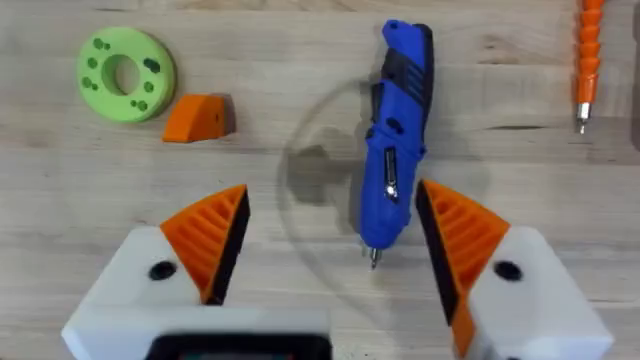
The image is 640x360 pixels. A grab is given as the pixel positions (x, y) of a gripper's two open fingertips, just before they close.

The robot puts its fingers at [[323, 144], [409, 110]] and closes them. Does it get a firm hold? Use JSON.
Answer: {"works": false, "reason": "finger_hits_object"}

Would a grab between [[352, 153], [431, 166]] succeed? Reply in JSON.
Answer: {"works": true}

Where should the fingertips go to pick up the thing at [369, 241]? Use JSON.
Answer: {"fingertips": [[353, 135], [435, 142]]}

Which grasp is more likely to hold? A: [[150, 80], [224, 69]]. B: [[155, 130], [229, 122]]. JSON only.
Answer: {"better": "B", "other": "misses"}

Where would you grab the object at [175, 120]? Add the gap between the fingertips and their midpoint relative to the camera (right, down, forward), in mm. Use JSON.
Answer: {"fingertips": [[164, 79], [219, 159]], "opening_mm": 80, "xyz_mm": [-111, -46, 309]}

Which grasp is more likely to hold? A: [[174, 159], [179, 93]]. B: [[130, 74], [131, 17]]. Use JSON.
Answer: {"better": "B", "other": "slips"}

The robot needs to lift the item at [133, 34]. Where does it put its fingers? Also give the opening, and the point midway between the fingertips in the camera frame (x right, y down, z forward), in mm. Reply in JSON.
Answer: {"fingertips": [[131, 74], [137, 19]], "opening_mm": 52, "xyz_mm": [-184, -124, 354]}

